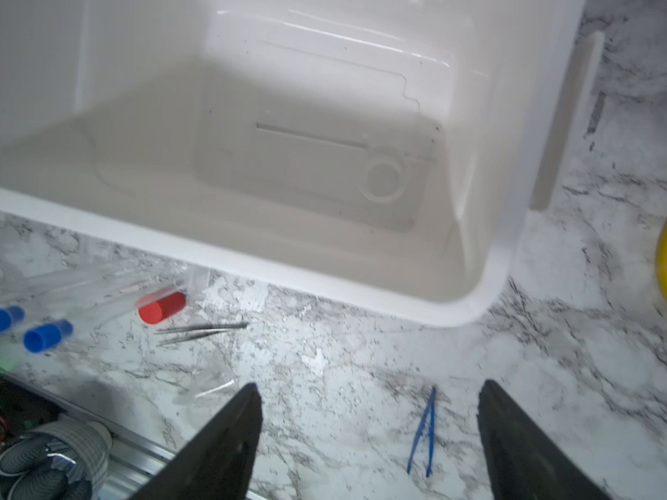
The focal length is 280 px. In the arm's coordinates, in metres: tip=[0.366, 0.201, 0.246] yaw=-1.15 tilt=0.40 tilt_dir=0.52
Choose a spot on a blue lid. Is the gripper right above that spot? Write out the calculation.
Blue lid: pixel (43, 337)
Where the gripper would land: (371, 272)
Error right in the picture ≈ -0.205 m
Error up in the picture ≈ -0.012 m
Picture right, in the arm's axes = (cos(yaw), sin(yaw)) = (cos(-1.15), sin(-1.15)) = (0.408, -0.913)
Picture up, in the arm's axes = (-sin(yaw), cos(yaw)) = (0.913, 0.408)
Move = error right × picture right + error up × picture up = -0.205 × (0.408, -0.913) + (-0.012) × (0.913, 0.408) = (-0.095, 0.182) m
Target = tip + move = (0.366, 0.201) + (-0.095, 0.182) = (0.271, 0.383) m
Distance to move = √((-0.095)² + 0.182²) = 0.205 m
Lined up (within 0.02 m)? 0.205 ≥ 0.02, so no
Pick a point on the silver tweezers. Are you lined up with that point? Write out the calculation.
Silver tweezers: pixel (197, 331)
Where the gripper would land: (371, 272)
Error right in the picture ≈ -0.215 m
Error up in the picture ≈ -0.071 m
Picture right, in the arm's axes = (cos(yaw), sin(yaw)) = (cos(-1.15), sin(-1.15)) = (0.408, -0.913)
Picture up, in the arm's axes = (-sin(yaw), cos(yaw)) = (0.913, 0.408)
Move = error right × picture right + error up × picture up = -0.215 × (0.408, -0.913) + (-0.071) × (0.913, 0.408) = (-0.153, 0.167) m
Target = tip + move = (0.366, 0.201) + (-0.153, 0.167) = (0.213, 0.368) m
Distance to move = √((-0.153)² + 0.167²) = 0.226 m
Lined up (within 0.02 m)? 0.226 ≥ 0.02, so no
